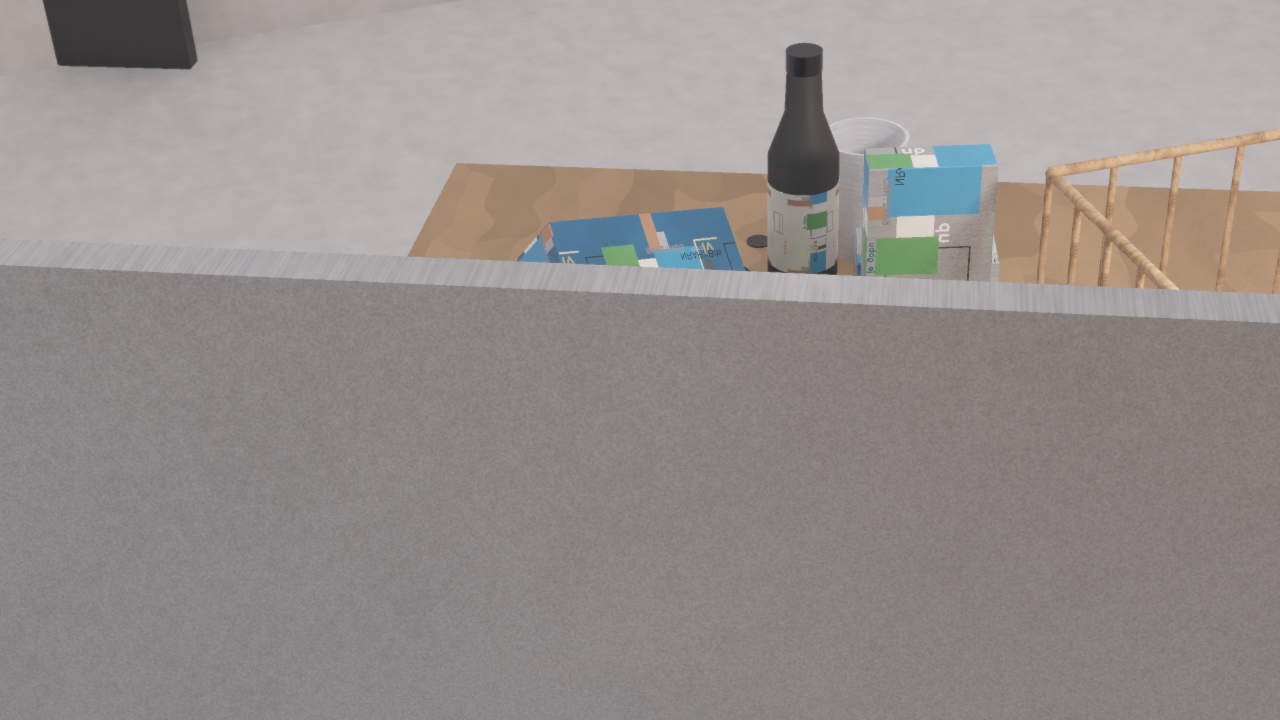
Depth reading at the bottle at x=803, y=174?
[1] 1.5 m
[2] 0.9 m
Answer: 1
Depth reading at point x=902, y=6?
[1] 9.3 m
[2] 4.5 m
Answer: 2
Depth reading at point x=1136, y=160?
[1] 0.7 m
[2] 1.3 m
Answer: 2
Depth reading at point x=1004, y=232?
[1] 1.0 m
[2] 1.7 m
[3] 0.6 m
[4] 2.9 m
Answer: 2
